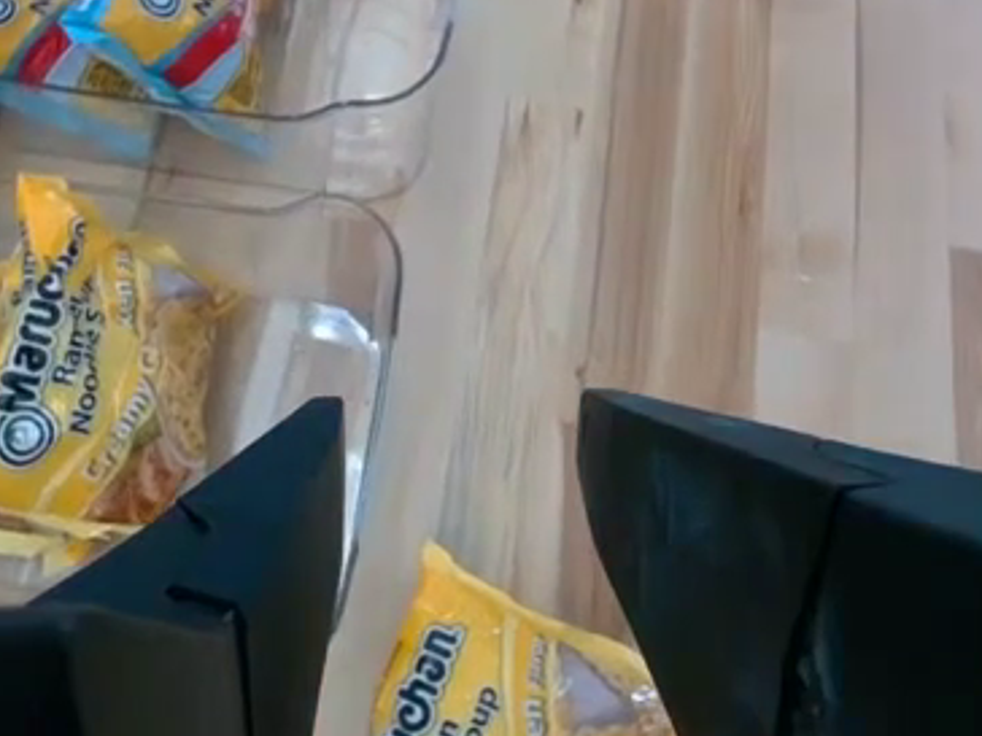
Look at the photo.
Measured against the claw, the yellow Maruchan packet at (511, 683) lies right.
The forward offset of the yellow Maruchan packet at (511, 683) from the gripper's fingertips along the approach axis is 15.8 centimetres.
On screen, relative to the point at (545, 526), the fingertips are higher.
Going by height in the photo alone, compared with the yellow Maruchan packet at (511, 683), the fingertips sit higher.
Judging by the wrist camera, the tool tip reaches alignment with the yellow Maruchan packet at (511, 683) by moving down.
